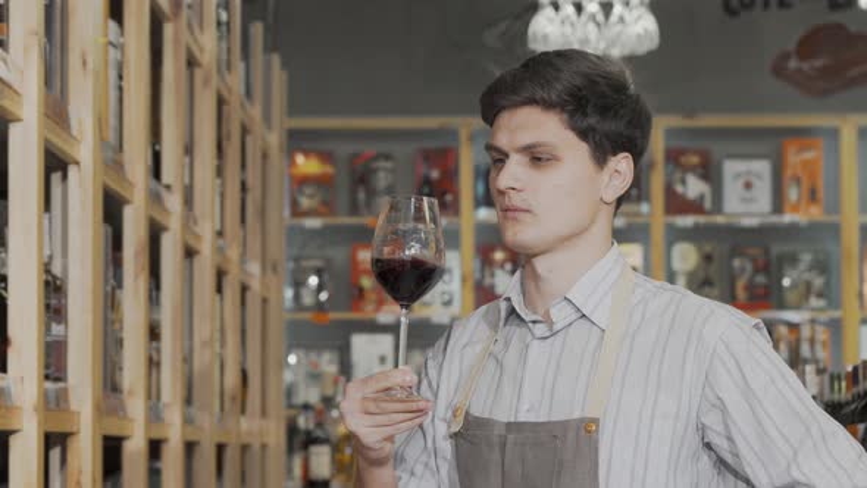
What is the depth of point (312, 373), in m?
7.215
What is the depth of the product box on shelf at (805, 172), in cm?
725.8
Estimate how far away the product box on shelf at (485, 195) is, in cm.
723.4
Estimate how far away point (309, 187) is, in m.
7.328
